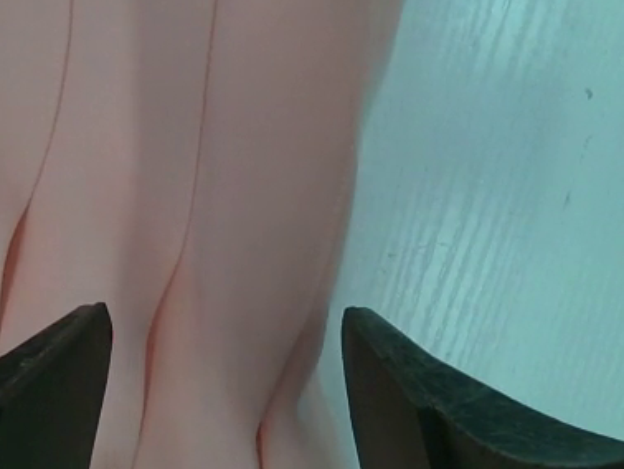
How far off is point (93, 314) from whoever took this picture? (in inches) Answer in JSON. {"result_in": 5.2}
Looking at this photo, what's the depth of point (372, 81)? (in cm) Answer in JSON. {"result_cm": 18.2}
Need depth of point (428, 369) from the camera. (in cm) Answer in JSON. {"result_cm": 10.3}
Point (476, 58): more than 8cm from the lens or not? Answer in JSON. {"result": true}
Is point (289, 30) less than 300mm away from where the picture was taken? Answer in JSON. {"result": true}
